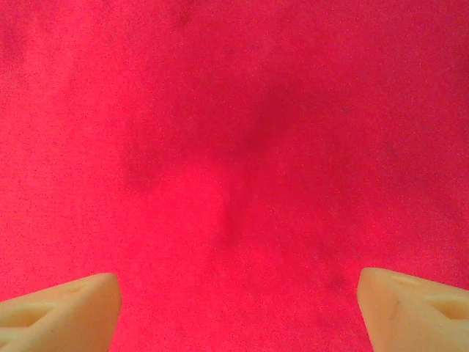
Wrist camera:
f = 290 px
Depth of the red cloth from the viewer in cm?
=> approx. 15 centimeters
